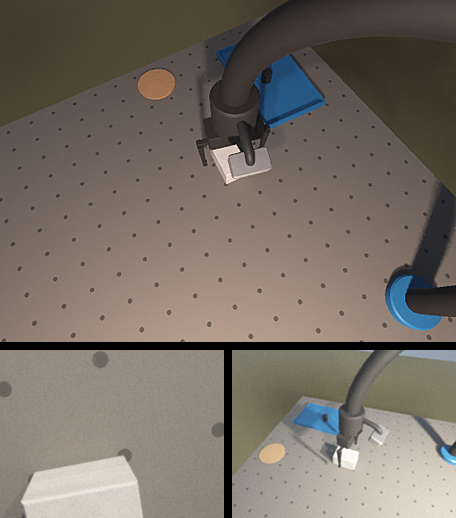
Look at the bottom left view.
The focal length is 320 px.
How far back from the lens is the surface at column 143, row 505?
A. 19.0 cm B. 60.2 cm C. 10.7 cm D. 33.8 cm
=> A
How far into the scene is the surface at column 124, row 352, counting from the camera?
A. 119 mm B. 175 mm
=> B
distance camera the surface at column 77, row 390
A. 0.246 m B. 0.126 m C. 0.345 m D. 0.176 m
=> D
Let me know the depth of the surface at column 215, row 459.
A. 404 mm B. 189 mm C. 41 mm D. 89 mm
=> B
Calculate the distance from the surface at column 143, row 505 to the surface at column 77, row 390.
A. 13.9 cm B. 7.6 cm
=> B
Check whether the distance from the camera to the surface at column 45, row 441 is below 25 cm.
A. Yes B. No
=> A
